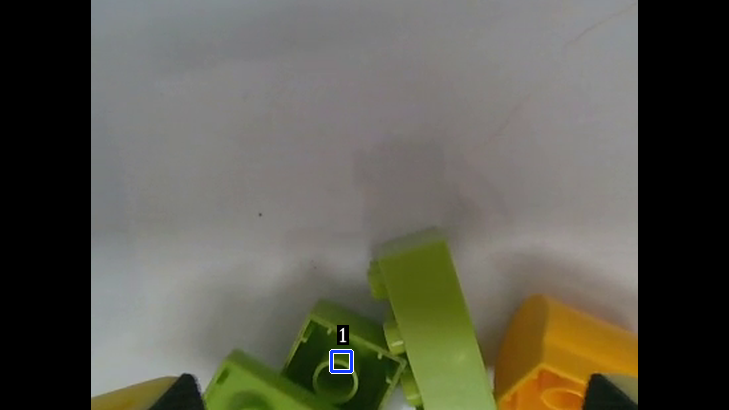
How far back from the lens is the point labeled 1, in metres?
0.148 meters

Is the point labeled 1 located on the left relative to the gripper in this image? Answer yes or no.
yes

